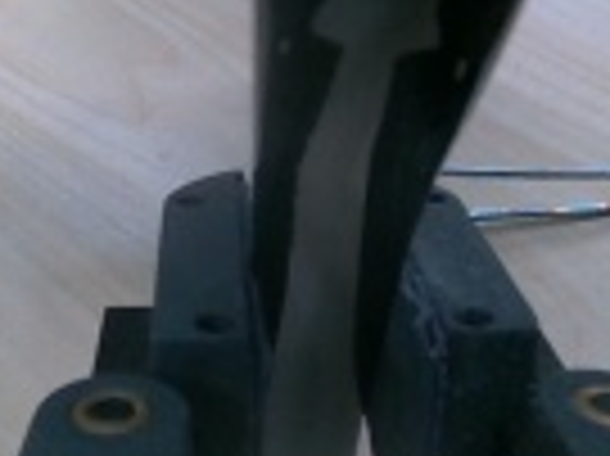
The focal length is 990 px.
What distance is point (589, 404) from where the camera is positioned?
0.246 ft

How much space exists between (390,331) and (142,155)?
0.17 meters

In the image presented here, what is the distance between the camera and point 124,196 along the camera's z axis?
0.808 ft

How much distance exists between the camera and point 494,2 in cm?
6.2

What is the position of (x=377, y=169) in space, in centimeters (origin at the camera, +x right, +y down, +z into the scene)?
(0.5, -0.4, 7.2)

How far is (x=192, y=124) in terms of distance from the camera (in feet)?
0.85

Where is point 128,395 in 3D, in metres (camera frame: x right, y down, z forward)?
(-0.013, 0.012, 0.072)

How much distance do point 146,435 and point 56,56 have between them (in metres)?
0.23

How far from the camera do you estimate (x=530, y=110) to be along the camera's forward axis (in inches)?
9.78

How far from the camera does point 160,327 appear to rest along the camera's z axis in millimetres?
79

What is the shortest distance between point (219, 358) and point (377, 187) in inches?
0.72

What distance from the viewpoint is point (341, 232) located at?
0.08 metres

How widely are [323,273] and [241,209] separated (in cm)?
2.3

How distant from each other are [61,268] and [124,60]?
7.1cm

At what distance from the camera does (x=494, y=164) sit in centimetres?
23.9

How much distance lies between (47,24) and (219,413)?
237 mm

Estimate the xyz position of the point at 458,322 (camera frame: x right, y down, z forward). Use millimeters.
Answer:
(12, 7, 79)

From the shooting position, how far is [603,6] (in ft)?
0.88
